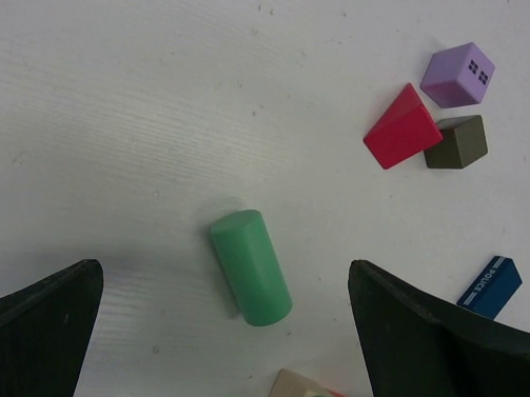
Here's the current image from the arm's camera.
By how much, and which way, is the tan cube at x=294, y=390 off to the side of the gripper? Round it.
4 cm right.
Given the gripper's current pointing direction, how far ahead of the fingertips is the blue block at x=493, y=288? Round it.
10 cm.
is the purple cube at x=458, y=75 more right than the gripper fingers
Yes.
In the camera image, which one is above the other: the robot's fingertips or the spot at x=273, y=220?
The spot at x=273, y=220.
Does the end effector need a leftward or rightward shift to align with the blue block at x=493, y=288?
Right.
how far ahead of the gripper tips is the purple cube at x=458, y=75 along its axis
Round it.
16 cm.
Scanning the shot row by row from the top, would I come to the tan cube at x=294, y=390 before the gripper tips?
No.
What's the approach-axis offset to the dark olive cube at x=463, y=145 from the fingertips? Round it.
14 cm.
